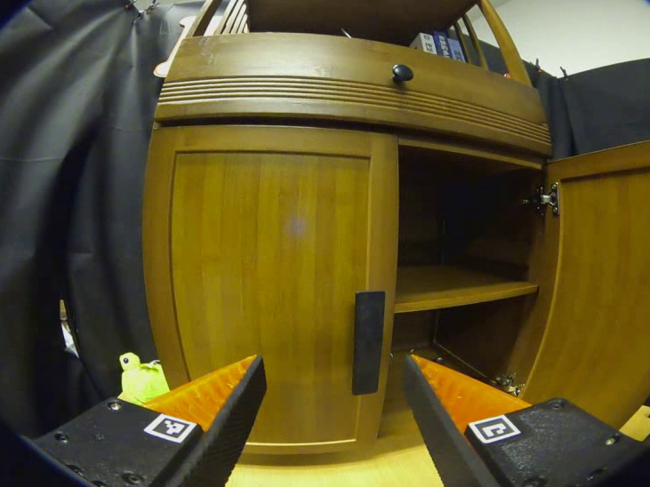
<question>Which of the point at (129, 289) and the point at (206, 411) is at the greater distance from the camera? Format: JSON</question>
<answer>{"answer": "point at (129, 289)"}</answer>
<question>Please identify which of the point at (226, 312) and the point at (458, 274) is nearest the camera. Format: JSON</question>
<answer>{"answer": "point at (226, 312)"}</answer>
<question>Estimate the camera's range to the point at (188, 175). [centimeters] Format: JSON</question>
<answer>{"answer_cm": 25.0}</answer>
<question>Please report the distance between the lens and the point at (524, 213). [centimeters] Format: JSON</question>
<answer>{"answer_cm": 39.8}</answer>
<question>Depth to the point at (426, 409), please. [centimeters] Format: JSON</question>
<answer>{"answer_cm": 9.8}</answer>
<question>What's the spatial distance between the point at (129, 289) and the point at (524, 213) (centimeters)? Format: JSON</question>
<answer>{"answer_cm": 85.3}</answer>
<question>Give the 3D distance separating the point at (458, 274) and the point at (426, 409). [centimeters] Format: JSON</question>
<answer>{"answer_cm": 44.3}</answer>
